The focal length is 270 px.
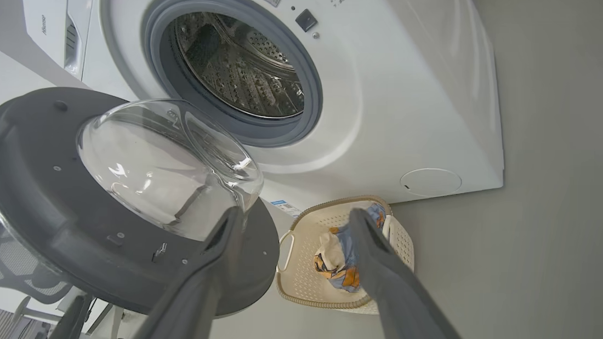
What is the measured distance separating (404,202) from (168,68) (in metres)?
0.572

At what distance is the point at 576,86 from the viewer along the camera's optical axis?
1.676ft

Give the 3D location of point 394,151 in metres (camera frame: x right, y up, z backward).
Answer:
(0.159, 0.031, -0.471)

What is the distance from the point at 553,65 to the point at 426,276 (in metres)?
0.515

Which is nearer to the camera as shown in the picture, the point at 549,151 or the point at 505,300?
the point at 505,300

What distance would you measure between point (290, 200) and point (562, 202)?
55.3cm

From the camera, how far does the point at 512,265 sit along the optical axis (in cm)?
42.8

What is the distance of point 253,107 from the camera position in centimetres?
62.8

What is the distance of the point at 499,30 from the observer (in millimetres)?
735

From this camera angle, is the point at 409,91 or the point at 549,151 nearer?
the point at 409,91

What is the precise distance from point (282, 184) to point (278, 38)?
401 millimetres

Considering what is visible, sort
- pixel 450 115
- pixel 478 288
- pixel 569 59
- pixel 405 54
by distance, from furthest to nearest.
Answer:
pixel 569 59
pixel 478 288
pixel 450 115
pixel 405 54

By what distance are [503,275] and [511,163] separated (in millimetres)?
215

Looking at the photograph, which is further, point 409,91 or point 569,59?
point 569,59

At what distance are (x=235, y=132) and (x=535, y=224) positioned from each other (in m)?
0.557

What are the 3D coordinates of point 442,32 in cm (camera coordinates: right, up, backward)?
(20.1, 19.7, -39.0)

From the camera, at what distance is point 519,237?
1.452 feet

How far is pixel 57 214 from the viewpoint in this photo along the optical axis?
0.236m

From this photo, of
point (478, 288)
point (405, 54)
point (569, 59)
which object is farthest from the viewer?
point (569, 59)

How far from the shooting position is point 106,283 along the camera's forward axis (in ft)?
0.790

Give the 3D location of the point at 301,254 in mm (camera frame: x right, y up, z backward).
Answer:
(0, -203, -648)

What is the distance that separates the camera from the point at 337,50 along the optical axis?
14.00 inches

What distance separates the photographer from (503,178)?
0.513m
